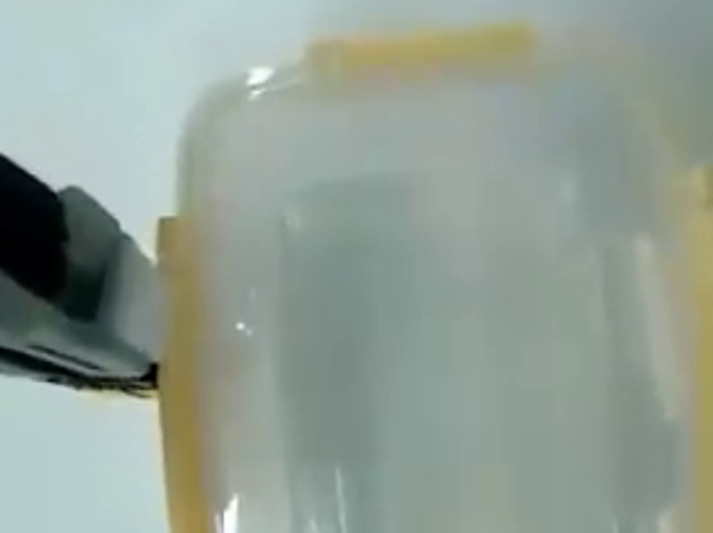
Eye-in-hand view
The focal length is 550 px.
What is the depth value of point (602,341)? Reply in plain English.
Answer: It's roughly 193 mm from the lens.
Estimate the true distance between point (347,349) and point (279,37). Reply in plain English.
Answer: Approximately 152 mm.
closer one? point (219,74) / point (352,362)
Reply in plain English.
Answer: It's point (352,362).
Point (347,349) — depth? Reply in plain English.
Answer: Roughly 210 mm from the viewpoint.
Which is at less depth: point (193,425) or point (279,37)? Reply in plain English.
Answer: Going with point (193,425).
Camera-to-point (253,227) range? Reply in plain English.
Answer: I'd say 228 mm.
